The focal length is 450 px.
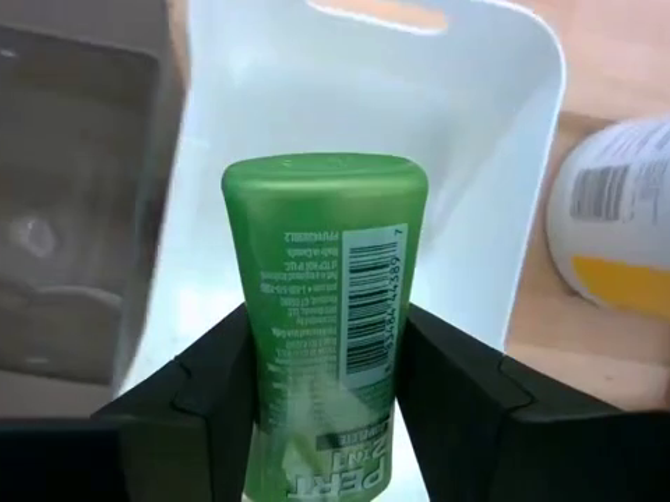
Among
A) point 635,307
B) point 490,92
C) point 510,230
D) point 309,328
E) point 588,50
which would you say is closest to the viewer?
point 309,328

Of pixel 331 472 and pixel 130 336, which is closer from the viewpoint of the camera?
pixel 331 472

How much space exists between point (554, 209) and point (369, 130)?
109 millimetres

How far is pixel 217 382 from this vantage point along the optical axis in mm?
66

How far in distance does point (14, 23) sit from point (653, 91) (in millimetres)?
327

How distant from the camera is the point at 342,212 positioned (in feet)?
0.25

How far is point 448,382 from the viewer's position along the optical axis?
76 mm

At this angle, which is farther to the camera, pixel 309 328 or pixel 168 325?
pixel 168 325

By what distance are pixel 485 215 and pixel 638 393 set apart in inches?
6.36

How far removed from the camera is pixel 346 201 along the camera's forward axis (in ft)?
0.25

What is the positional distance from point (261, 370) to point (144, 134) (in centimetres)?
17.7

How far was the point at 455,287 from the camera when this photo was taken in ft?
0.70

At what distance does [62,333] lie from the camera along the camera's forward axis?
223mm

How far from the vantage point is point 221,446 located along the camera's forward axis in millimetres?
66

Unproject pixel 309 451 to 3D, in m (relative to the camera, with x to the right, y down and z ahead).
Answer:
(-0.005, 0.038, 0.087)

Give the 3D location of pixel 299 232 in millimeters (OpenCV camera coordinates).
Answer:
(-6, -3, 75)

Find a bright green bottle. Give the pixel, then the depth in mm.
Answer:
[320, 265], 77 mm

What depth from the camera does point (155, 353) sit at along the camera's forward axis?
0.740ft
